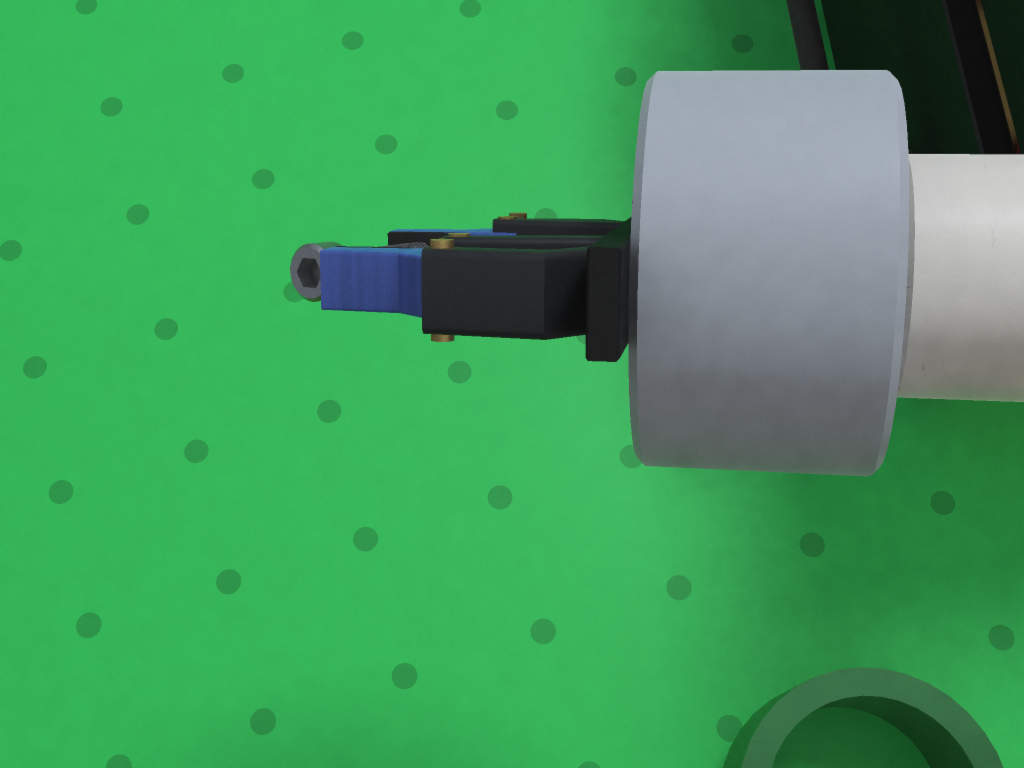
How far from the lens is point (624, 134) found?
1.936ft

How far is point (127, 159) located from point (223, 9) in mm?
89

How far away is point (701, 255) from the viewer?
234 mm

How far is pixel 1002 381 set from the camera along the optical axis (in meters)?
0.25

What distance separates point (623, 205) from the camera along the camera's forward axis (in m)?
0.58

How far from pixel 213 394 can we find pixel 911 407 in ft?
0.98

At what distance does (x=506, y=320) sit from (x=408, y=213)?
13.84 inches

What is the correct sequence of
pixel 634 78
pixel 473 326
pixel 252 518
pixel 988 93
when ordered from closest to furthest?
pixel 473 326 < pixel 988 93 < pixel 252 518 < pixel 634 78

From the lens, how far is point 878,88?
245mm

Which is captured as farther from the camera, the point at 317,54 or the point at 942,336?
the point at 317,54

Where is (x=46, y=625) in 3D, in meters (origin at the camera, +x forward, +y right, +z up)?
(0.520, -0.188, -0.097)

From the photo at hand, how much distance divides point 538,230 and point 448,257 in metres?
0.07

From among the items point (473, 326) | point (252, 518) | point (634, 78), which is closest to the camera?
point (473, 326)

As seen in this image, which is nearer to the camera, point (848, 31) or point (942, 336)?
point (942, 336)

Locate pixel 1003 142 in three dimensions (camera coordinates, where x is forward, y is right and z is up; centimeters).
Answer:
(43.9, 16.8, 8.2)

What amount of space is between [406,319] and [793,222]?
1.129 ft

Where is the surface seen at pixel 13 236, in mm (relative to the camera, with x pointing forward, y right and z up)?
(576, -223, 66)

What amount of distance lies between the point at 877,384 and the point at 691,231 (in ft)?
0.14

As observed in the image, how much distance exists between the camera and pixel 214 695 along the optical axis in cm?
51.1

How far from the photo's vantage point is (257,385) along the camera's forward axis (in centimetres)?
55.2

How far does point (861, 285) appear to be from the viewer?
0.23 m

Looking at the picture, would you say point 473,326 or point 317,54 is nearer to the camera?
point 473,326

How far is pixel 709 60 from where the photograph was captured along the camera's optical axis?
60.2cm
